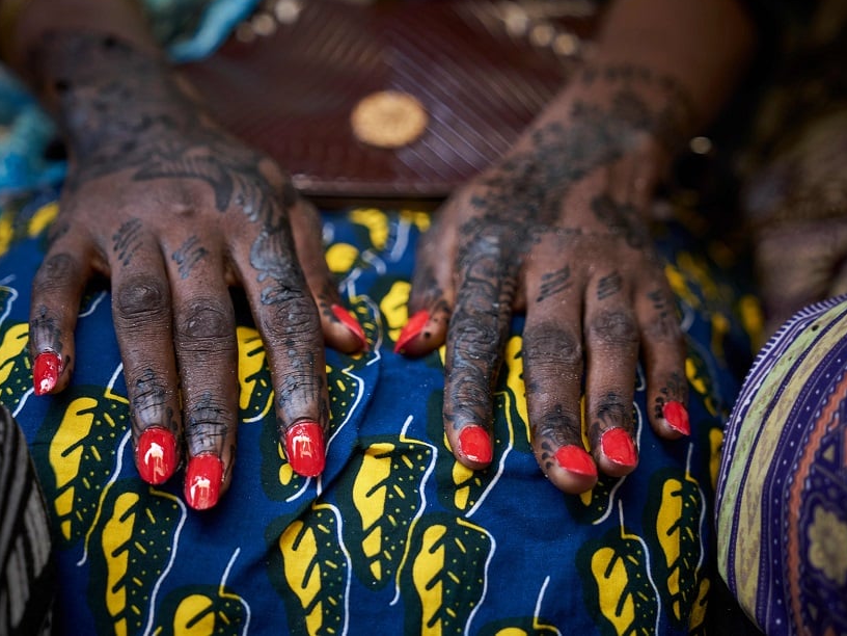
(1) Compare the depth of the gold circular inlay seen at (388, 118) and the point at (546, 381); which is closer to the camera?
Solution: The point at (546, 381) is the nearer one.
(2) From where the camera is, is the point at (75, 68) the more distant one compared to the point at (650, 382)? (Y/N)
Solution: Y
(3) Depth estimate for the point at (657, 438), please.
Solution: It's roughly 443 mm from the lens.
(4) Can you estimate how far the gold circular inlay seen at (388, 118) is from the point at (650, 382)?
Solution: 212 mm
